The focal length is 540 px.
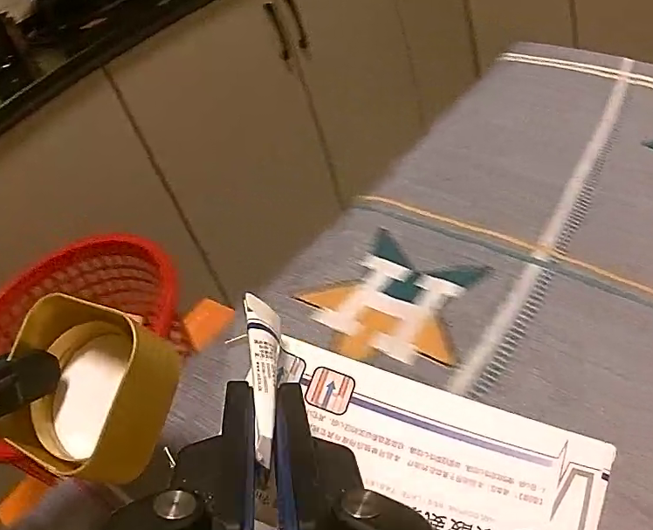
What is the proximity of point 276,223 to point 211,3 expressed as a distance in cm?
49.9

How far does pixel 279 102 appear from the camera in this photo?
107.3 cm

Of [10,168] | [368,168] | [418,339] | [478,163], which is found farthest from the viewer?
[368,168]

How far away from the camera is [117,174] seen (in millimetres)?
850

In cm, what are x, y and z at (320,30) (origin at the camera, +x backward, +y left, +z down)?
(-109.6, 0.2, -51.1)

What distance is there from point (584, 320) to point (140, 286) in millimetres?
329

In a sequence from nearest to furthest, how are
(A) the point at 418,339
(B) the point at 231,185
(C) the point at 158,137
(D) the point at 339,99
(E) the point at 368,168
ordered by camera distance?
(A) the point at 418,339, (C) the point at 158,137, (B) the point at 231,185, (D) the point at 339,99, (E) the point at 368,168

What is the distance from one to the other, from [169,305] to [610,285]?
25.9 centimetres

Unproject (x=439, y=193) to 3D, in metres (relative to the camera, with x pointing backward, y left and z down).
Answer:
(-0.348, -0.076, -0.047)

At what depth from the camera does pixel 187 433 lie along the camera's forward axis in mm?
255

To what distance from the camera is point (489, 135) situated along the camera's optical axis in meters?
0.383

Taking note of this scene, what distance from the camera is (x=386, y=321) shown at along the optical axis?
283mm

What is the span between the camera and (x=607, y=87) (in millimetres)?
395

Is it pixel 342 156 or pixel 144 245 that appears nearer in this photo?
pixel 144 245

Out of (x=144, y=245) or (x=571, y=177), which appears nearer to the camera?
(x=571, y=177)

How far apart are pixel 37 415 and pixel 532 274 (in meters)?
0.254

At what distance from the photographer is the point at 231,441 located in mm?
98

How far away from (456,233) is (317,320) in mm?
101

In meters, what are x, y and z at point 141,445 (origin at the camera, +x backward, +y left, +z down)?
(-0.171, 0.063, 0.064)

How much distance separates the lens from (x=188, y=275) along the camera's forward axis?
3.414ft

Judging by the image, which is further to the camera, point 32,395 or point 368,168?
point 368,168

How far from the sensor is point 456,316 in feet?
0.899

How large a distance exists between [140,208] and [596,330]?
0.819m
